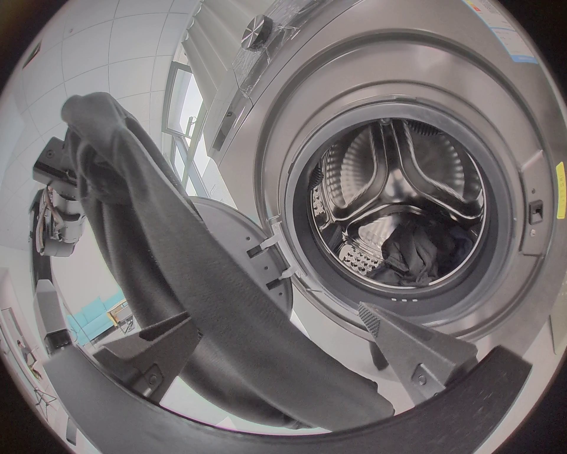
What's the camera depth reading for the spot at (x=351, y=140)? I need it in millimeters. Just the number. 395
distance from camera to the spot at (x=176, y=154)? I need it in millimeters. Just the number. 2726
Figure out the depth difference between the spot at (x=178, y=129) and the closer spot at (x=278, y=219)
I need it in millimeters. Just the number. 1805
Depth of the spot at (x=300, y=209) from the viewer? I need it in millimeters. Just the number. 273
